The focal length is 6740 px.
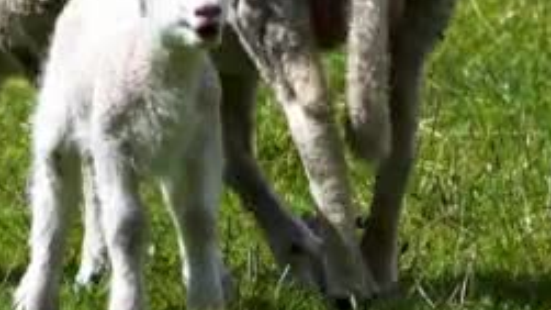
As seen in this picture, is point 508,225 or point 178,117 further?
point 508,225

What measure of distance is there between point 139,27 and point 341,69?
645cm

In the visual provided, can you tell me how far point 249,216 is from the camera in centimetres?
1819

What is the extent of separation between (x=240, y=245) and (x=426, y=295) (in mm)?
1817

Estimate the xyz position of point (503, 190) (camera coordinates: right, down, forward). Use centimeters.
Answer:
(62, 10, 1834)

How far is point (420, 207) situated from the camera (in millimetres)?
18326

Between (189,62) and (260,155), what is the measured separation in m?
4.90

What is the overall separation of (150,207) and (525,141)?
1.39m

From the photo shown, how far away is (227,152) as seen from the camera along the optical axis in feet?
57.7

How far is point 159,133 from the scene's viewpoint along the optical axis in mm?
15006

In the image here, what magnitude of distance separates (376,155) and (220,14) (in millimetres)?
1527

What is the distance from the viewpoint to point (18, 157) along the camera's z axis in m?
20.0

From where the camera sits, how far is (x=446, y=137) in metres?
19.7

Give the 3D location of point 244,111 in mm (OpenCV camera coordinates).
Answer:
(-82, -117, 17923)

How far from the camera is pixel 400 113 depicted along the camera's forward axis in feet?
54.3

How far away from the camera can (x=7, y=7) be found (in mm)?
17830

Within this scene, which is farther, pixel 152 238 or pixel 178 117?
pixel 152 238

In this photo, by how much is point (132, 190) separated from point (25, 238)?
9.86ft

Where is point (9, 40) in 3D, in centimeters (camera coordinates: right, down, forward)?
(-71, -31, 1807)

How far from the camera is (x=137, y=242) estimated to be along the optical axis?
15.3 metres
